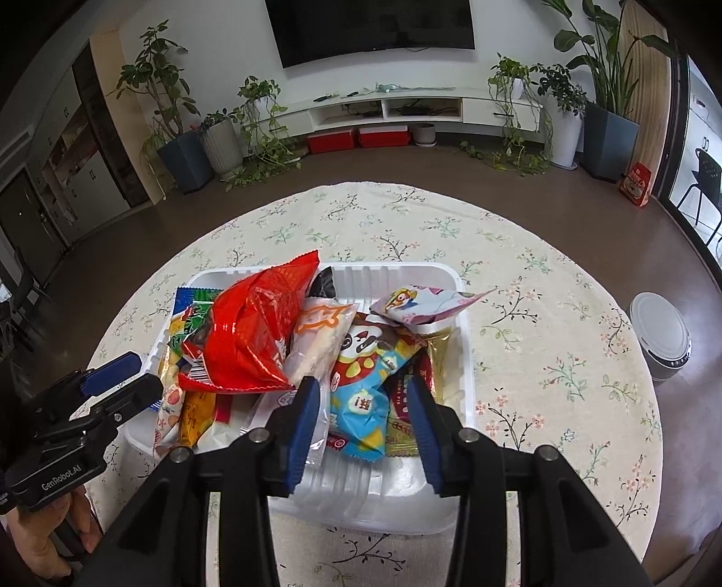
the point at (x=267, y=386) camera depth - 11.6cm
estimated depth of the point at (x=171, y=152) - 158.9cm
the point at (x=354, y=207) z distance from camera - 33.6cm
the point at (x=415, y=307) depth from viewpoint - 15.6cm
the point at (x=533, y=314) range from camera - 20.5cm
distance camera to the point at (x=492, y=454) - 6.6cm
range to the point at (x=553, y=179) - 126.1cm
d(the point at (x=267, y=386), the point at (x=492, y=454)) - 9.5cm
